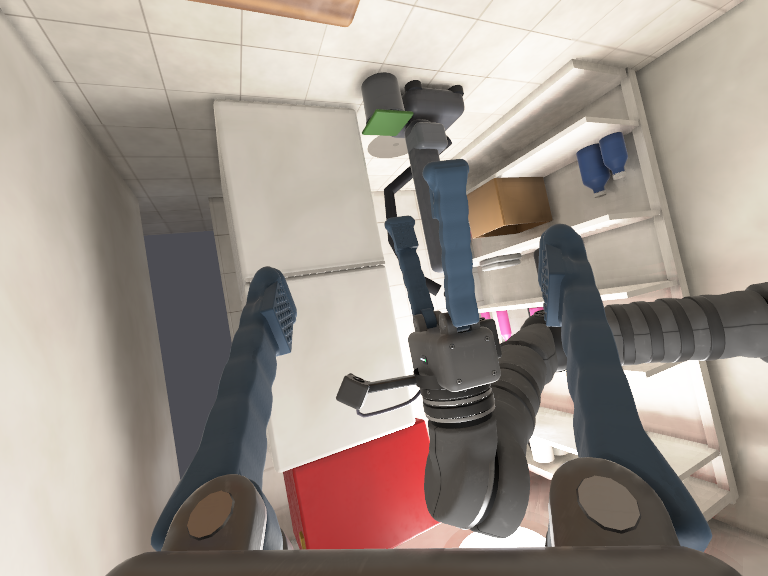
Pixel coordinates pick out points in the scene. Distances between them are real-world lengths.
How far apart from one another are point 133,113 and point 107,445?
1.417 metres

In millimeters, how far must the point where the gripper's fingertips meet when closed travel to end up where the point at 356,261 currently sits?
1562

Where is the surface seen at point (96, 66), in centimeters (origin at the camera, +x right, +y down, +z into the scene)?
(-107.5, -82.8, 128.5)

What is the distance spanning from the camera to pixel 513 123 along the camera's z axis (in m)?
2.271

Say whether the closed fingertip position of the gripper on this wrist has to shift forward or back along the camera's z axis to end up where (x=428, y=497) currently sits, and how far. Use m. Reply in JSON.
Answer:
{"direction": "forward", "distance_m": 0.133}

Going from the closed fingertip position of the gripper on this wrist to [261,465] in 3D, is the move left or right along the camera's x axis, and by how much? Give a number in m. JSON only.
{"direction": "left", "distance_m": 0.049}

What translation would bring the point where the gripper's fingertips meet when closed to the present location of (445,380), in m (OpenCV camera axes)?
(0.035, 0.079, 0.090)

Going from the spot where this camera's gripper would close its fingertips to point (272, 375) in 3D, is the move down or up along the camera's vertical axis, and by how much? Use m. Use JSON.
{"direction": "down", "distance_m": 0.042}

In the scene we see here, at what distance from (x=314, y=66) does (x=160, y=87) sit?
651 mm

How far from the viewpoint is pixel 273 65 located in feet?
4.738

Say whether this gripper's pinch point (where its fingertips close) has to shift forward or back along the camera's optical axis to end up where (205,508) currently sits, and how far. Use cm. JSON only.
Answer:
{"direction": "back", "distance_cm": 10.4}

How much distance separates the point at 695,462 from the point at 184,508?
2509mm

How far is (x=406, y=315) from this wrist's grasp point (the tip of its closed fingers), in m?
3.011

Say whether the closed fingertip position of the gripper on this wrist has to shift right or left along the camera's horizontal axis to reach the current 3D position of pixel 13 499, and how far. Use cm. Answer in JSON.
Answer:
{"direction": "left", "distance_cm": 81.6}

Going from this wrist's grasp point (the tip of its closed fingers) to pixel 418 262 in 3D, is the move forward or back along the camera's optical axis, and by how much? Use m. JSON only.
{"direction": "forward", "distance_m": 0.200}

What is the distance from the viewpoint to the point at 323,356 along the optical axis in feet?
5.249

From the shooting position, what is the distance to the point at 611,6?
147.6cm

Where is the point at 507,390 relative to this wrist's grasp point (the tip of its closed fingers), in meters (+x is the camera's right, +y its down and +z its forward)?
(0.121, 0.118, 0.195)

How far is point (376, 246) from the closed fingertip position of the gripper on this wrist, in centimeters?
161.8

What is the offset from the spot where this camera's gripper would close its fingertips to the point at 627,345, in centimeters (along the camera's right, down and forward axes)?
(33.8, 9.0, 31.9)
